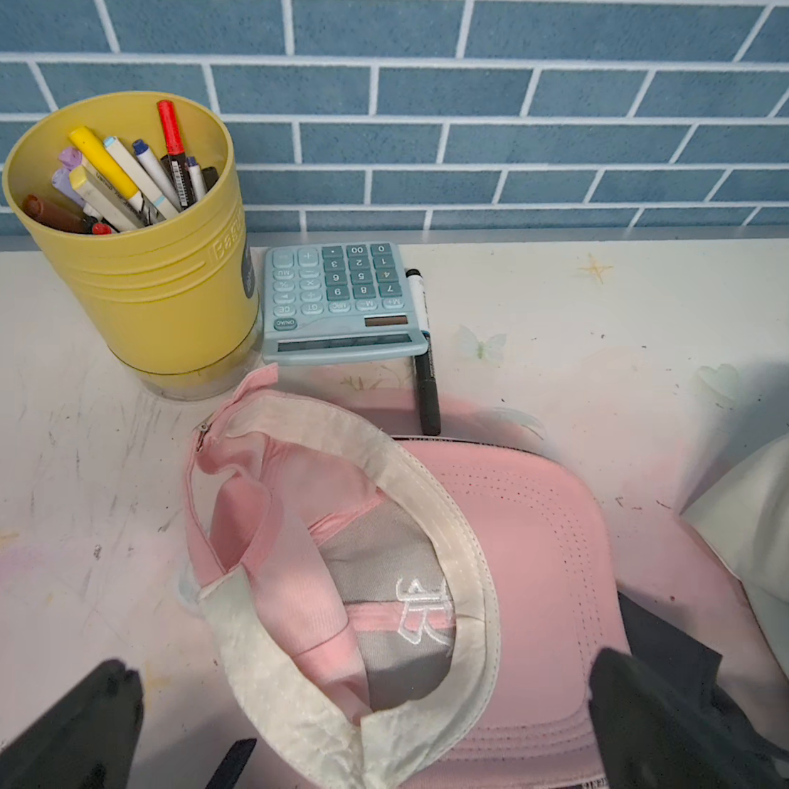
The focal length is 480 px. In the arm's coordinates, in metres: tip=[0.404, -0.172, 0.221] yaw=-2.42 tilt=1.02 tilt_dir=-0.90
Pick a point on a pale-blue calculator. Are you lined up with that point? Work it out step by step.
Pale-blue calculator: pixel (339, 297)
Where the gripper would land if it went straight down: (342, 688)
Gap right in the picture ~ -0.006 m
Gap up in the picture ~ 0.255 m
Picture right, in the arm's axes = (cos(yaw), sin(yaw)) = (cos(-2.42), sin(-2.42)) = (-0.751, -0.661)
Picture up, in the arm's axes = (-sin(yaw), cos(yaw)) = (0.661, -0.751)
Move = gap right * picture right + gap up * picture up = -0.006 * (-0.751, -0.661) + 0.255 * (0.661, -0.751) = (0.173, -0.188) m
New position = tip + move = (0.404, -0.172) + (0.173, -0.188) = (0.577, -0.360) m
Distance to move = sqrt(0.173**2 + (-0.188)**2) = 0.255 m
Lined up (within 0.02 m)? 0.255 >= 0.02, so no
